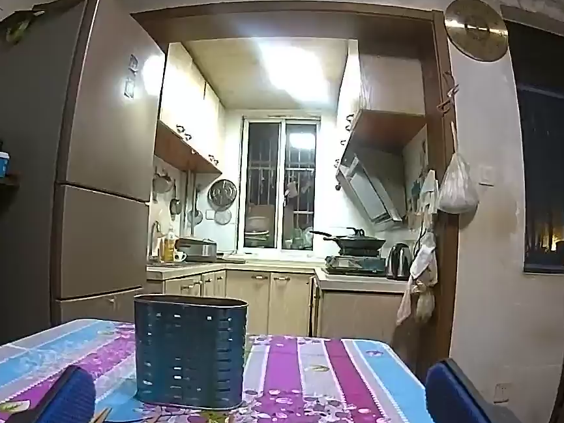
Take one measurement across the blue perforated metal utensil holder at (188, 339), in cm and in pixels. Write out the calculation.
Real size ≈ 14.0 cm
Opposite edges: (136, 349), (243, 355)
Apparent size = √((243 − 136)² + (355 − 349)²) = 107 px
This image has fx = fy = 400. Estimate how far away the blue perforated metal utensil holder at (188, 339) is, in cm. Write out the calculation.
Depth = focal length × real size ÷ apparent size = 400 × 14.0 ÷ 107 = 52.3 cm
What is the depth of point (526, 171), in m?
1.580
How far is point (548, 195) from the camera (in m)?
1.582
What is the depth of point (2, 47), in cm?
117.4
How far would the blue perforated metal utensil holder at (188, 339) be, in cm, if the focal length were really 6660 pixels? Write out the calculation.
Depth = focal length × real size ÷ apparent size = 6660 × 14.0 ÷ 107 = 871.4 cm
